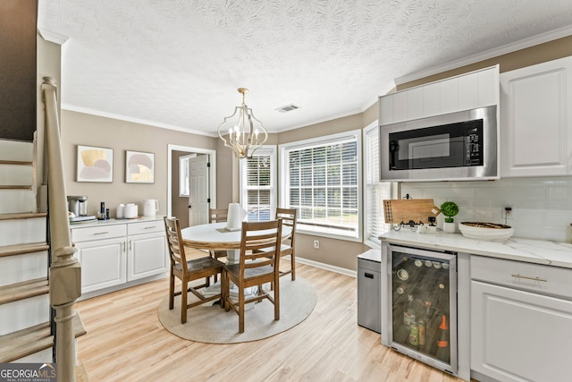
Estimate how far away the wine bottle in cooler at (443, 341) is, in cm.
176.5
